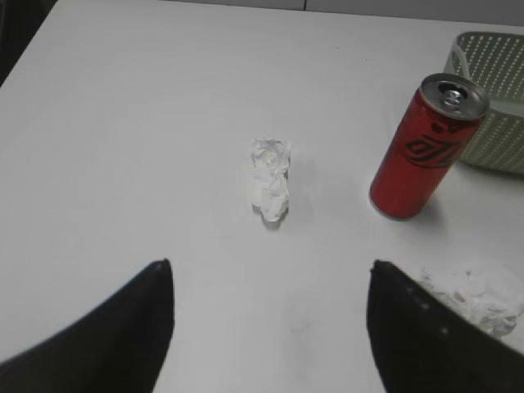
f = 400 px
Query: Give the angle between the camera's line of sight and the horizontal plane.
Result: 53 degrees
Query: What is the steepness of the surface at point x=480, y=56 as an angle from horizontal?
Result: 80 degrees
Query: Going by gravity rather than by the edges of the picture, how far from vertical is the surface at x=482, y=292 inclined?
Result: 76 degrees
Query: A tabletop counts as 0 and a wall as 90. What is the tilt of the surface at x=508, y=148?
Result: 84 degrees
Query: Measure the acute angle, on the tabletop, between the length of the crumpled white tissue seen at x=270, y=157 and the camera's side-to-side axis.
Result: 88 degrees
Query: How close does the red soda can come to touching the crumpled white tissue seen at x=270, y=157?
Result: 8.3 centimetres
